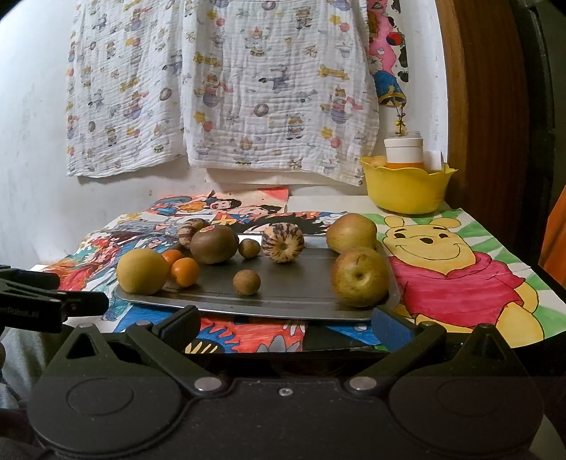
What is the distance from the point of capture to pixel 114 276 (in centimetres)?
32.2

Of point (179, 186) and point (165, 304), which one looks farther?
point (179, 186)

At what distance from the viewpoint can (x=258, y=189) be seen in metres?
0.663

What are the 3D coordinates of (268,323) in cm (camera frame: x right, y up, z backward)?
(-1.6, -6.9, -22.2)

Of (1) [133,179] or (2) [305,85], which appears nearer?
(2) [305,85]

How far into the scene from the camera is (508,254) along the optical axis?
30.0 centimetres

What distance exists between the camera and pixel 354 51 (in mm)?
465

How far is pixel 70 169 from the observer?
26.37 inches

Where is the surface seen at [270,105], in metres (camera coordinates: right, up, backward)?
(-0.038, 0.324, -0.562)

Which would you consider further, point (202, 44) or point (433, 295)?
point (202, 44)

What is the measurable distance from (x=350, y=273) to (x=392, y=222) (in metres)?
0.310

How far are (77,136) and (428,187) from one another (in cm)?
101.3

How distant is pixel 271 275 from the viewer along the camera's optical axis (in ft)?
1.017

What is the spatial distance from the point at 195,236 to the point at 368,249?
0.219 meters

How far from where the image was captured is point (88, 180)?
0.701 metres

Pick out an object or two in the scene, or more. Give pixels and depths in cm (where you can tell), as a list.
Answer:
- metal tray [301, 304]
- sticker [207, 229]: 33.0 cm
- yellow bowl [406, 186]: 43.9 cm
- large yellow pear [143, 271]: 24.9 cm

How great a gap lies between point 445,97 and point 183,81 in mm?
628

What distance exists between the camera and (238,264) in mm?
339
